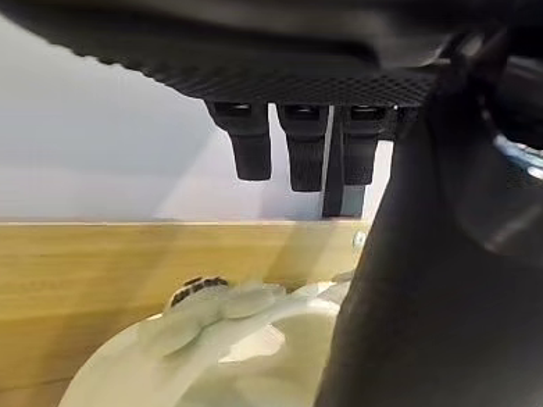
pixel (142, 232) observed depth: 0.25 m.
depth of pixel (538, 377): 0.06 m.
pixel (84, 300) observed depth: 0.24 m.
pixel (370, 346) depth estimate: 0.07 m.
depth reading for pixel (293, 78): 0.07 m.
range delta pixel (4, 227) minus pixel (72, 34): 0.15 m.
